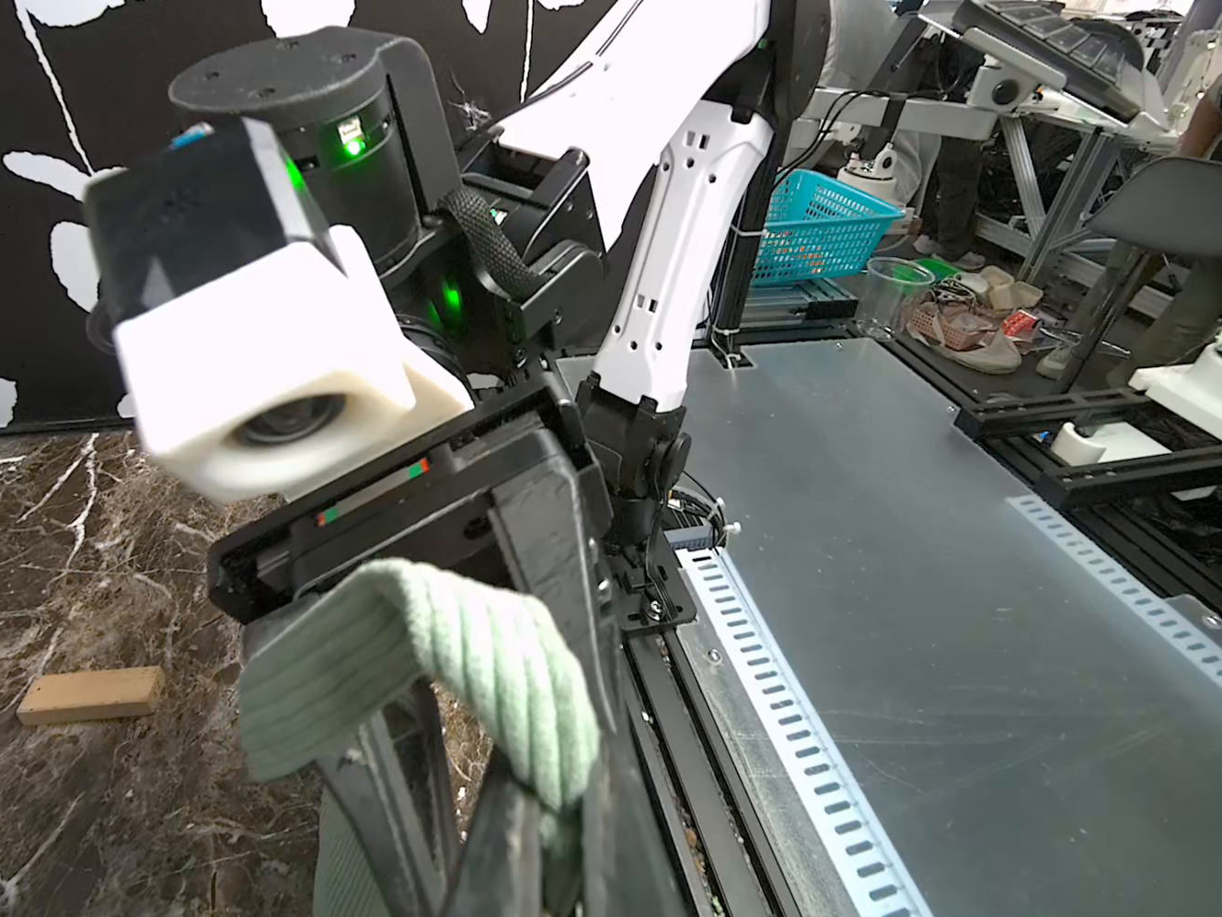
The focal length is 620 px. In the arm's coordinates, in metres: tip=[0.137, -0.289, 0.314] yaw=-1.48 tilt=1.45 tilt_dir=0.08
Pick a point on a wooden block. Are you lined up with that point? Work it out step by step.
Wooden block: pixel (109, 693)
Spot straight below the gripper: (564, 760)
Gap right in the picture ~ -0.279 m
Gap up in the picture ~ 0.187 m
Picture right, in the arm's axes = (cos(yaw), sin(yaw)) = (cos(-1.48), sin(-1.48)) = (0.091, -0.996)
Picture up, in the arm's axes = (-sin(yaw), cos(yaw)) = (0.996, 0.091)
Move = gap right * picture right + gap up * picture up = -0.279 * (0.091, -0.996) + 0.187 * (0.996, 0.091) = (0.161, 0.295) m
Goal = tip + move = (0.137, -0.289) + (0.161, 0.295) = (0.298, 0.006) m
Length of the move = sqrt(0.161**2 + 0.295**2) = 0.336 m
Lined up (within 0.02 m)? 0.336 >= 0.02, so no
